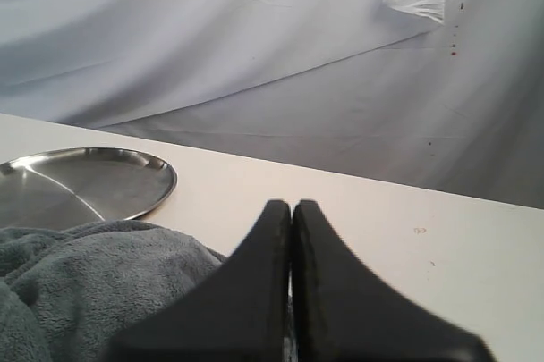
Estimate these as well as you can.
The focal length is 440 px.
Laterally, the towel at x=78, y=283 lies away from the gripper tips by 0.14 m left.
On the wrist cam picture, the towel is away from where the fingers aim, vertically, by 0.12 m down.
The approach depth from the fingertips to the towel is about 0.14 m.
